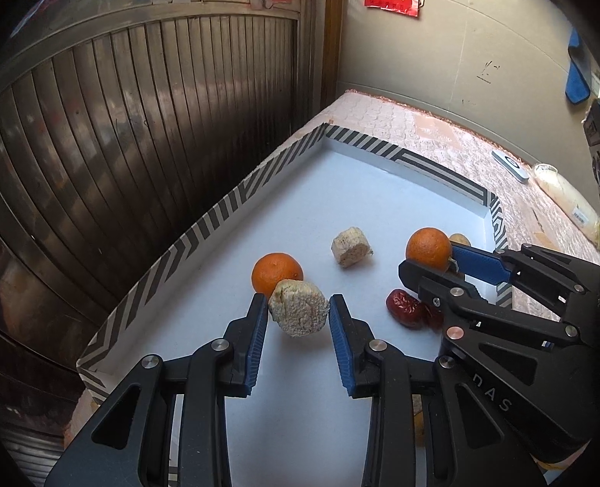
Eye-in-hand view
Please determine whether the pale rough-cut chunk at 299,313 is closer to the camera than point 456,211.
yes
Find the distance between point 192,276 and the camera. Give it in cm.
around 15.8 centimetres
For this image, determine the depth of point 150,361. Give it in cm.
around 6.2 centimetres
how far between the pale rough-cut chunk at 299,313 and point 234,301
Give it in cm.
around 5.8 centimetres
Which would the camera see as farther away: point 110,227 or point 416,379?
point 110,227
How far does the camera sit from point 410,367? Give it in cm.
around 6.9 centimetres
